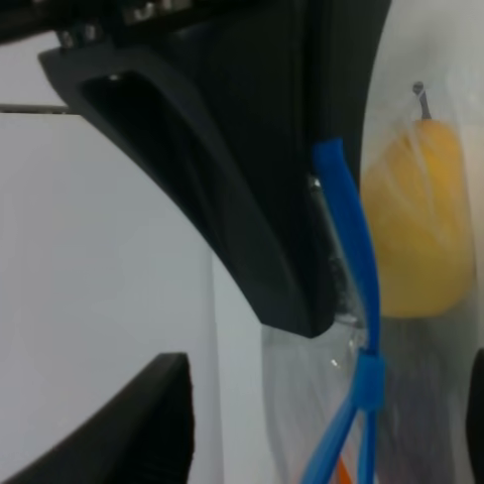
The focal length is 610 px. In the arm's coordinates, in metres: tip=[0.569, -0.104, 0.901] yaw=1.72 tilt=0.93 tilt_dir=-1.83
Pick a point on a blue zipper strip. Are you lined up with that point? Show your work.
Blue zipper strip: at (352, 252)
Spot straight below the gripper: (334, 394)
Error right in the picture ≈ 0.005 m
Error up in the picture ≈ 0.029 m
Picture right, in the arm's axes = (cos(yaw), sin(yaw)) = (cos(1.72), sin(1.72)) = (-0.149, 0.989)
Picture up, in the arm's axes = (-sin(yaw), cos(yaw)) = (-0.989, -0.149)
Move = error right · picture right + error up · picture up = 0.005 · (-0.149, 0.989) + 0.029 · (-0.989, -0.149) = (-0.029, 0.001) m
Target = tip + move = (0.569, -0.104) + (-0.029, 0.001) = (0.540, -0.103) m
Distance to move = √((-0.029)² + 0.001²) = 0.029 m
Lined up (within 0.02 m)? 0.029 ≥ 0.02, so no
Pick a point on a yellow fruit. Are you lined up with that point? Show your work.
Yellow fruit: at (421, 231)
Spot straight below the gripper: (334, 394)
Error right in the picture ≈ -0.064 m (measured parallel to the ground, though from here the point appears right of the landing spot)
Error up in the picture ≈ 0.026 m
Picture right, in the arm's axes = (cos(yaw), sin(yaw)) = (cos(1.72), sin(1.72)) = (-0.149, 0.989)
Picture up, in the arm's axes = (-sin(yaw), cos(yaw)) = (-0.989, -0.149)
Move = error right · picture right + error up · picture up = -0.064 · (-0.149, 0.989) + 0.026 · (-0.989, -0.149) = (-0.016, -0.067) m
Target = tip + move = (0.569, -0.104) + (-0.016, -0.067) = (0.553, -0.171) m
Distance to move = √((-0.016)² + (-0.067)²) = 0.069 m
Lined up (within 0.02 m)? 0.069 ≥ 0.02, so no
